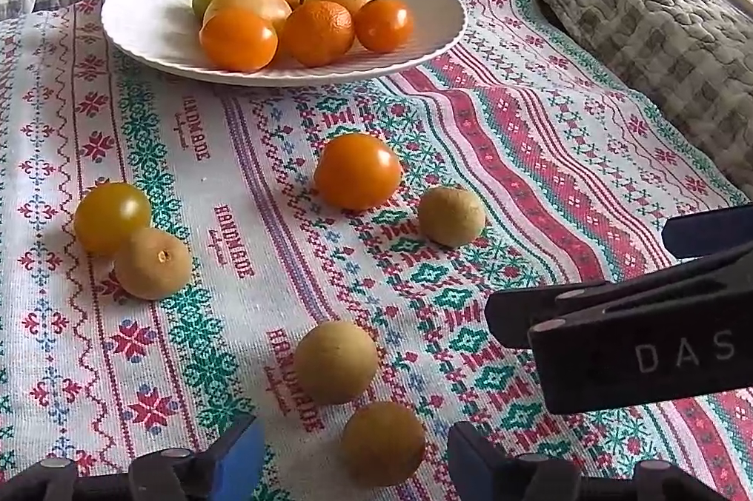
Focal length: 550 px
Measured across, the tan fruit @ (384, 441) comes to 2.5 cm.
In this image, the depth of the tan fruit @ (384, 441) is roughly 15.3 cm.
